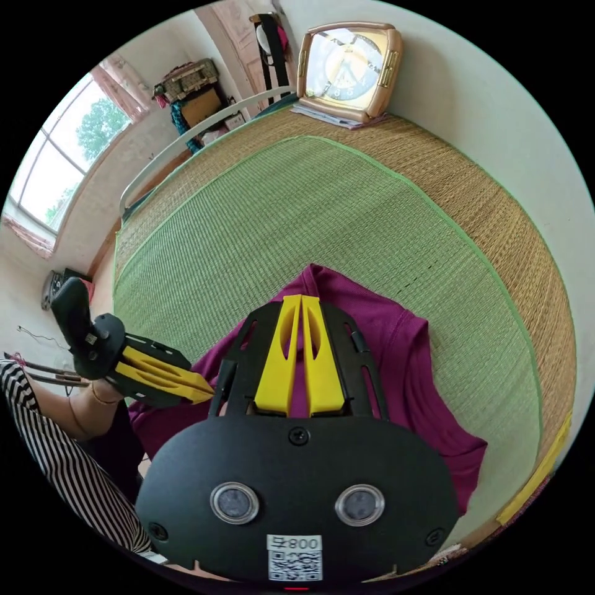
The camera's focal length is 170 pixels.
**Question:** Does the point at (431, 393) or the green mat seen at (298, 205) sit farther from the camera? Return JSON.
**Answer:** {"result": "green mat seen at (298, 205)"}

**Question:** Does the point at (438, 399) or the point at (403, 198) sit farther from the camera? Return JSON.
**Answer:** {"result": "point at (403, 198)"}

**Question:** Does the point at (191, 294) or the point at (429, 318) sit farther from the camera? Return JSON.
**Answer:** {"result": "point at (191, 294)"}

